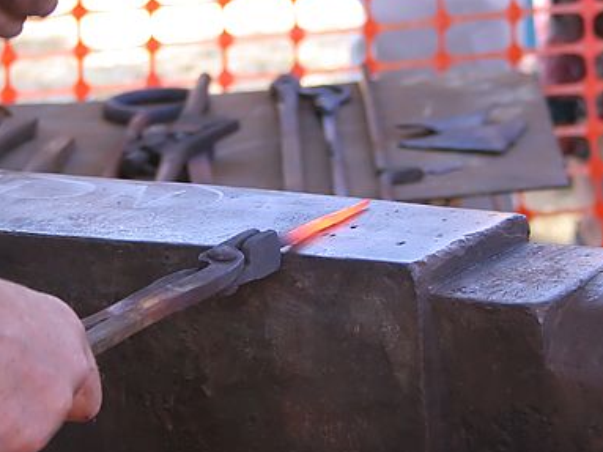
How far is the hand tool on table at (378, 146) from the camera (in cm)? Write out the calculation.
Opposite edges: (360, 70), (425, 178)
Actual size ~ 22.0 cm
Apparent size = sqrt((425 - 360)**2 + (178 - 70)**2) = 126 px
Focal length ~ 1710 px
Depth = focal length * actual size / apparent size = 1710 * 22.0 / 126 = 298.6 cm
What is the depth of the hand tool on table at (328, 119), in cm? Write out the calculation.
Opposite edges: (335, 84), (335, 195)
Actual size ~ 21.0 cm
Apparent size = 195 - 84 = 111 px
Depth = focal length * actual size / apparent size = 1710 * 21.0 / 111 = 323.5 cm
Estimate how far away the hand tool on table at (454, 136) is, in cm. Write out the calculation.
Opposite edges: (397, 126), (522, 136)
Actual size ~ 22.5 cm
Apparent size = sqrt((522 - 397)**2 + (136 - 126)**2) = 125 px
Depth = focal length * actual size / apparent size = 1710 * 22.5 / 125 = 307.8 cm
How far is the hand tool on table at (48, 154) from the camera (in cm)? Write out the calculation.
Opposite edges: (69, 135), (35, 173)
Actual size ~ 9.2 cm
Apparent size = sqrt((69 - 35)**2 + (173 - 135)**2) = 51 px
Depth = focal length * actual size / apparent size = 1710 * 9.2 / 51 = 308.5 cm
